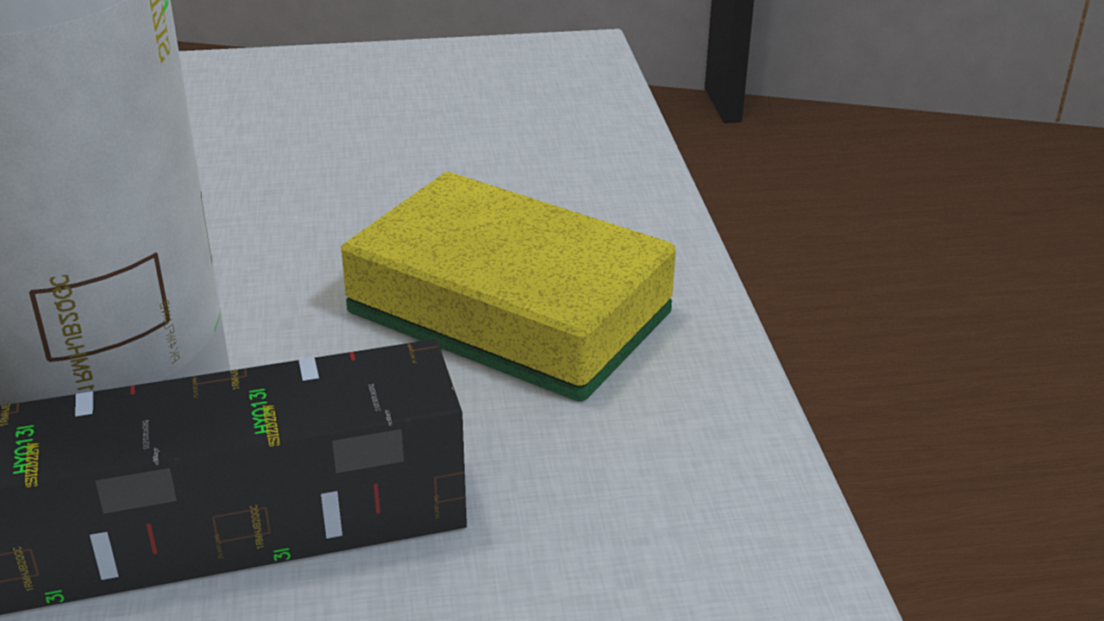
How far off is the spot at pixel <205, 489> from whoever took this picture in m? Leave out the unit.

0.368

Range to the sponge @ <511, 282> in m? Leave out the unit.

0.460

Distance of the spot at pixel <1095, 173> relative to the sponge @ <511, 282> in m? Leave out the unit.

2.183

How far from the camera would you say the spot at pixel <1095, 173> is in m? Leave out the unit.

2.390

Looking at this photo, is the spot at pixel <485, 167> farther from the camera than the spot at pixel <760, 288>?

no

